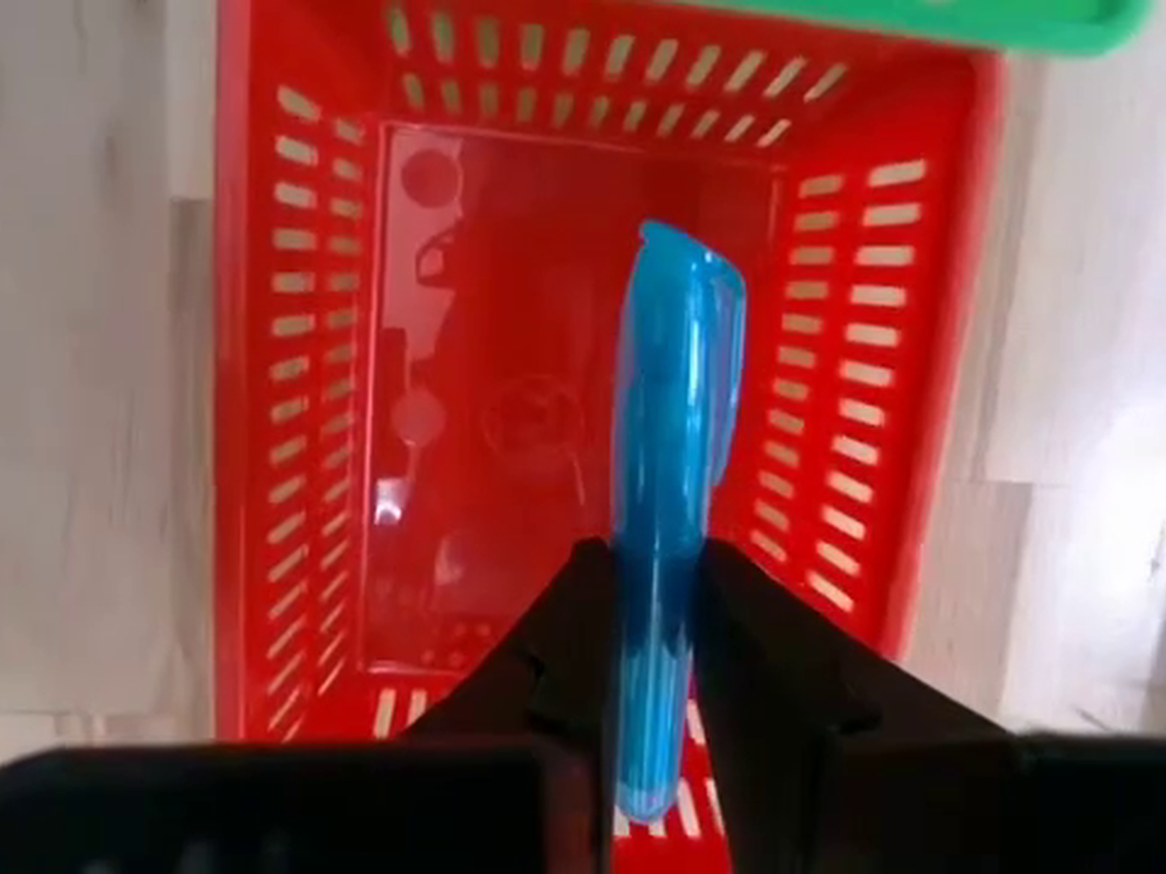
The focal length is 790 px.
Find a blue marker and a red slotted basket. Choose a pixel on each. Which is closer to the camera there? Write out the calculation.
Blue marker: pixel (681, 331), depth ~ 8.7 cm
Red slotted basket: pixel (465, 137), depth ~ 16.1 cm
Comparison: 8.7 < 16.1
Closer to the camera: blue marker
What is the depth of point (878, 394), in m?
0.142
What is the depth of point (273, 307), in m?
0.121
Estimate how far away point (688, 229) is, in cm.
17.2
